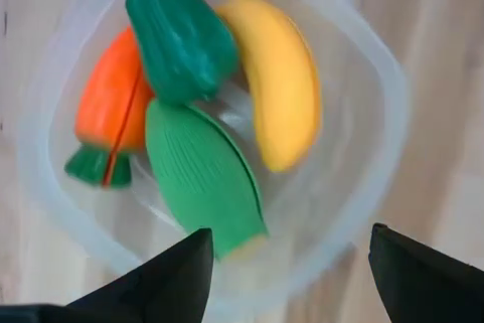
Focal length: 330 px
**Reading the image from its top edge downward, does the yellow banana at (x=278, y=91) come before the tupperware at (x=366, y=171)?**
yes

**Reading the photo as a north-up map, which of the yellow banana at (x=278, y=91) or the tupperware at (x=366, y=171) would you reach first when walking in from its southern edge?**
the tupperware

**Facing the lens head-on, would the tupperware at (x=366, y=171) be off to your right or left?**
left

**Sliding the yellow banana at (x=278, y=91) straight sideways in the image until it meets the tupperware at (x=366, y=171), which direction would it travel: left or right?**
right

